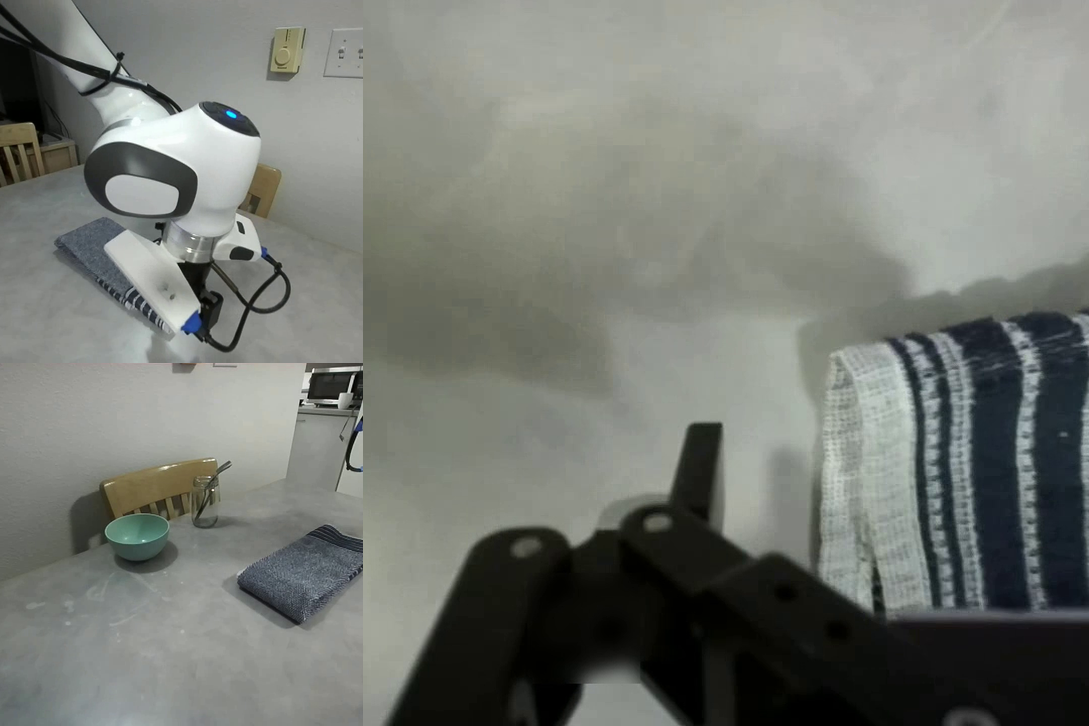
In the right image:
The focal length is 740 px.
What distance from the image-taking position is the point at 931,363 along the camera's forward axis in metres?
0.180

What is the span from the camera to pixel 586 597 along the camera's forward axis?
4.35 inches

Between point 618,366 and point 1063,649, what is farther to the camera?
point 618,366

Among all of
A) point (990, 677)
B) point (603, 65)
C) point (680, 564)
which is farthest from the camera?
point (603, 65)

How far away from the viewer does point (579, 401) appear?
0.186m

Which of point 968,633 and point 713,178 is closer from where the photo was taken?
point 968,633

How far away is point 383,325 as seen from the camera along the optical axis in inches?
6.82

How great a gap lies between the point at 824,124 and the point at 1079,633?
12.7 cm

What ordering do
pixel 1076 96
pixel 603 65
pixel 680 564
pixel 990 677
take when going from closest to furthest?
pixel 990 677, pixel 680 564, pixel 603 65, pixel 1076 96

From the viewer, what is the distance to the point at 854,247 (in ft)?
0.612

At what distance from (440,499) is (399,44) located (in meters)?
0.103

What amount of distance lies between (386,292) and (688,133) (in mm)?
76

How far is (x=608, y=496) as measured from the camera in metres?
0.196

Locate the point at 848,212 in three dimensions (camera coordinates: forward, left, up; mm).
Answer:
(184, -31, 38)

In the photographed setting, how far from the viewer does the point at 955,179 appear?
186 mm

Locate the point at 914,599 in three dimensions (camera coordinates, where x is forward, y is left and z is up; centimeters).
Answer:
(20.7, -5.4, -6.7)

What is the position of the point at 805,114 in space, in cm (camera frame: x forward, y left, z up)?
(17.5, -1.9, 5.9)

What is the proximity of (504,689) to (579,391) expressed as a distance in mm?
107

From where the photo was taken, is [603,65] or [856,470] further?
[856,470]

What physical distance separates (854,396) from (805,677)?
4.72 inches

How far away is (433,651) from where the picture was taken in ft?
0.295

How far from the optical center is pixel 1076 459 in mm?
195

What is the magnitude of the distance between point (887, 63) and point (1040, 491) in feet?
0.395
